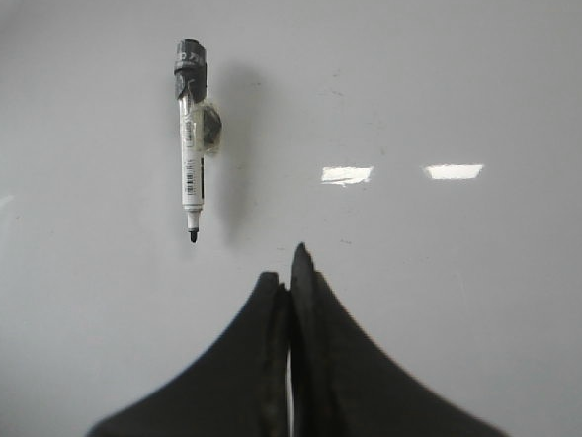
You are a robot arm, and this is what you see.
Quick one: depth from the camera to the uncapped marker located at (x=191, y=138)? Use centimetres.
approximately 30.9 cm
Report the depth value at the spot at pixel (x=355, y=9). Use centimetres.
approximately 34.0 cm
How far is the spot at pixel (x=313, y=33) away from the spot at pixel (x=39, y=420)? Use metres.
approximately 0.328 m
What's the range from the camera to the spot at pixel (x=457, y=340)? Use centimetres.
approximately 34.0 cm
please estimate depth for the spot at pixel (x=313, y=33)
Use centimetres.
approximately 33.9 cm
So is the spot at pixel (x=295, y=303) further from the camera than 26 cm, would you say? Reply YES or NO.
NO
